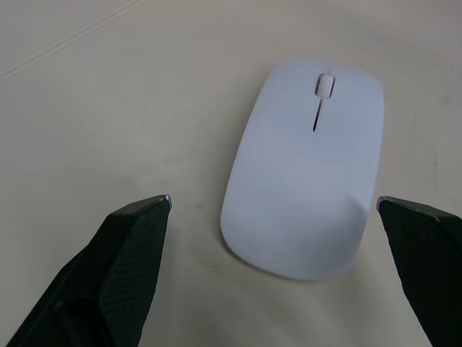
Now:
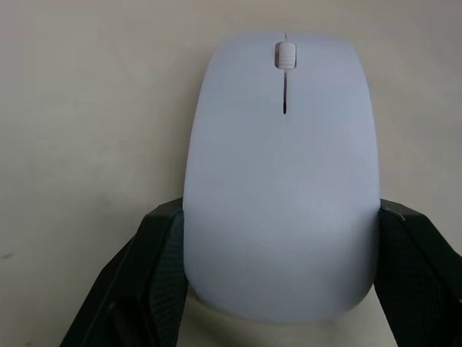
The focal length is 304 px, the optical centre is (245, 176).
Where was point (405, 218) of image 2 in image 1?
on the gripper
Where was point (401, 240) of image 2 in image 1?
on the gripper
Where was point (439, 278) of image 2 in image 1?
on the gripper
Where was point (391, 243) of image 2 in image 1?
on the gripper
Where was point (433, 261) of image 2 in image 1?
on the gripper
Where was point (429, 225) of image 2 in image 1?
on the gripper
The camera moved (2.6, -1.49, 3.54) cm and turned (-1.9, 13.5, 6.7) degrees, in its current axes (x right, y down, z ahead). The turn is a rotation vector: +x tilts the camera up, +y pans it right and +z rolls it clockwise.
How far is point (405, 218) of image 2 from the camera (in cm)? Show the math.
In image 1: it moves with the camera, so can't triangulate
Depth ≈ 7.5 cm
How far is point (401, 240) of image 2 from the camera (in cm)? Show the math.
In image 1: it moves with the camera, so can't triangulate
Depth ≈ 7.2 cm
